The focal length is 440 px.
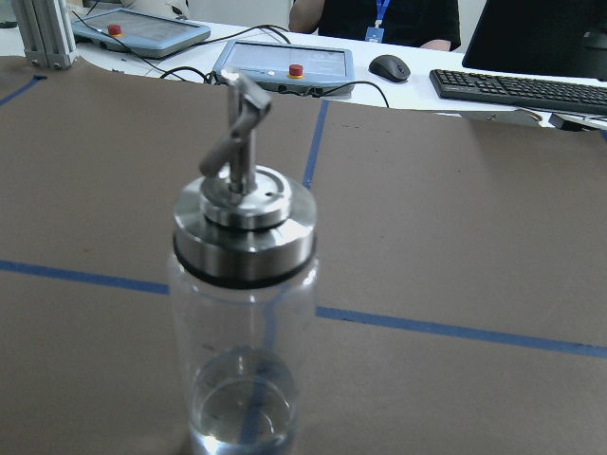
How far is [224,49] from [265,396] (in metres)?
0.95

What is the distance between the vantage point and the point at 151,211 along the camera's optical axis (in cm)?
41.1

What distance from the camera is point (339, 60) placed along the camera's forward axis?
3.321 ft

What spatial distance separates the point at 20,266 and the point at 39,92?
34.6 centimetres

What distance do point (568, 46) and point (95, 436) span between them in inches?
31.87

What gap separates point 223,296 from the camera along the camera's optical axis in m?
0.17

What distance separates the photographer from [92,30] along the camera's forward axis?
1003mm

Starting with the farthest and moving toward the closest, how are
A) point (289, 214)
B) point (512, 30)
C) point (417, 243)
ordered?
1. point (512, 30)
2. point (417, 243)
3. point (289, 214)

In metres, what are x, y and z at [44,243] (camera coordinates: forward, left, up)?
(0.365, 0.217, -0.014)

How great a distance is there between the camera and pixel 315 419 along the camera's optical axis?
26.9cm

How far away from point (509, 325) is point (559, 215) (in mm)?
189

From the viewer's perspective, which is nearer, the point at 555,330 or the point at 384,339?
the point at 384,339

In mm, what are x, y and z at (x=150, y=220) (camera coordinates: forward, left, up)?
(401, 141, 5)

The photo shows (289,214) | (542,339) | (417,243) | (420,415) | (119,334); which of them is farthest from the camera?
(417,243)

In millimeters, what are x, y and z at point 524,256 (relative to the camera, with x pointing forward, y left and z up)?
(409, -206, -28)

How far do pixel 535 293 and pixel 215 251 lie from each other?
1.044 feet

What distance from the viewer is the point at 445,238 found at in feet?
1.37

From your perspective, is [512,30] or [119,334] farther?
[512,30]

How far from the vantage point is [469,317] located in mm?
345

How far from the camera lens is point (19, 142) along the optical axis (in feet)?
1.58

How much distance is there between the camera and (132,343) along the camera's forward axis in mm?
299

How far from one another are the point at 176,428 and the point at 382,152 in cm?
39.1

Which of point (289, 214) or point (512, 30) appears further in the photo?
point (512, 30)
